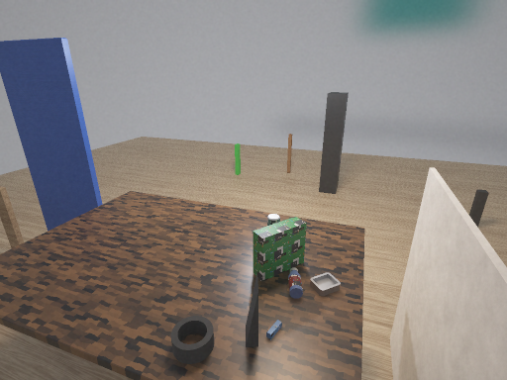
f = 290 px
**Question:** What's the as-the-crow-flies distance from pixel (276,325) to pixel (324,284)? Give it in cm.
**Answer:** 25.4 centimeters

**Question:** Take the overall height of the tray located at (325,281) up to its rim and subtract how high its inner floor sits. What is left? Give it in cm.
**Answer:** 1.5 centimeters

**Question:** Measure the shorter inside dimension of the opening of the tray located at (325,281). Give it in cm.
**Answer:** 5.4 centimeters

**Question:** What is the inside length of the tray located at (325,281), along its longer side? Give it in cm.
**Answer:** 6.7 centimeters

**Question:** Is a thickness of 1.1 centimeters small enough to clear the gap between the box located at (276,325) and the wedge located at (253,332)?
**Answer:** Yes

